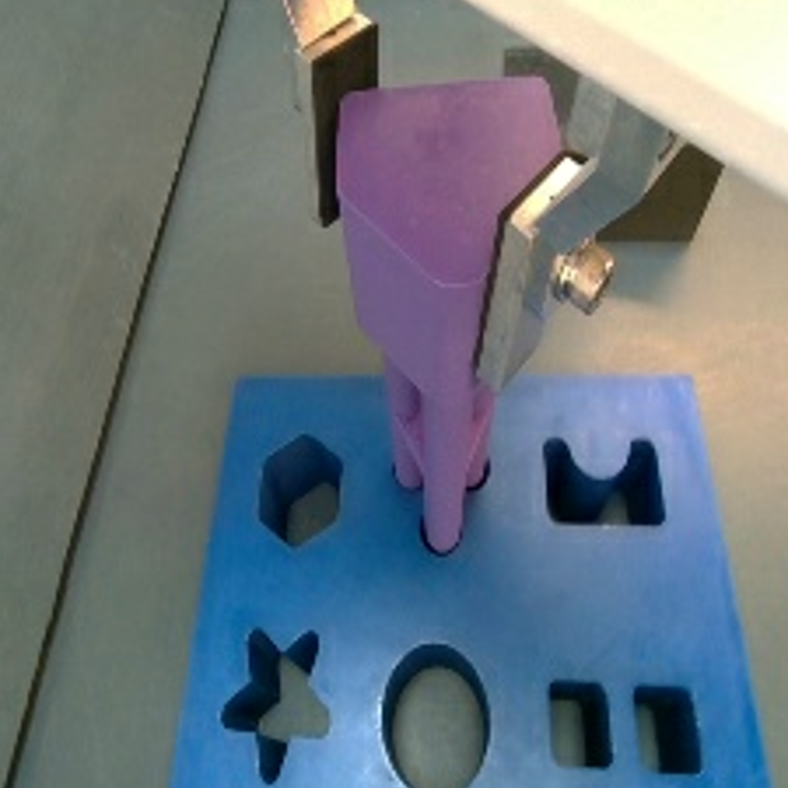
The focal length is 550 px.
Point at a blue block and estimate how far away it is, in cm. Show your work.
Pixel: (544, 600)
Edges: (201, 600), (733, 600)
Apparent size = 733 - 201 = 532 px
Physical size: about 22.6 cm
Distance = focal length * physical size / apparent size = 550 * 22.6 / 532 = 23.4 cm
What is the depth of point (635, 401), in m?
0.259
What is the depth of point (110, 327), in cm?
35.9
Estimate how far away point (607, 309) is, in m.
0.337
